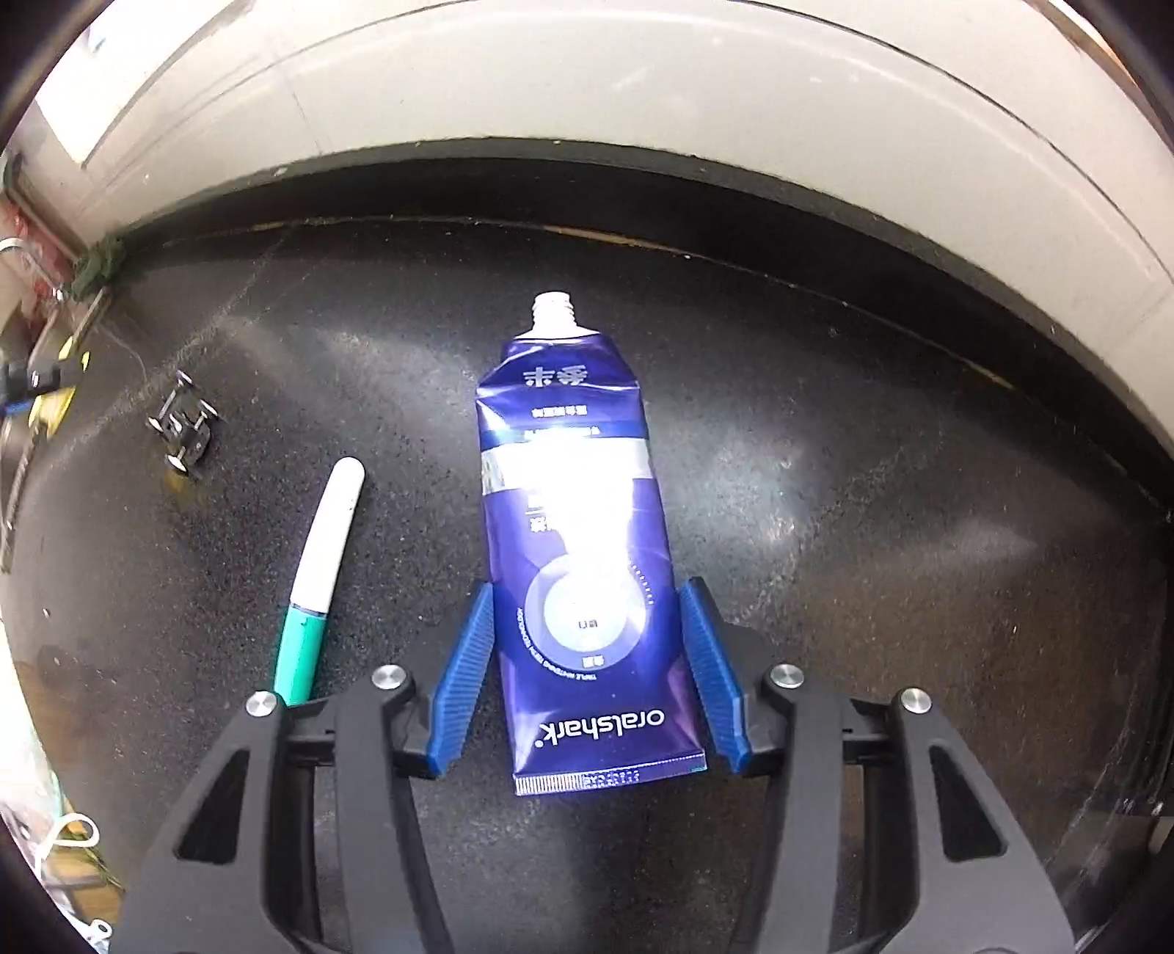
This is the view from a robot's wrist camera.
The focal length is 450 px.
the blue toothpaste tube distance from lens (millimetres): 110
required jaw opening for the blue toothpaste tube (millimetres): 47
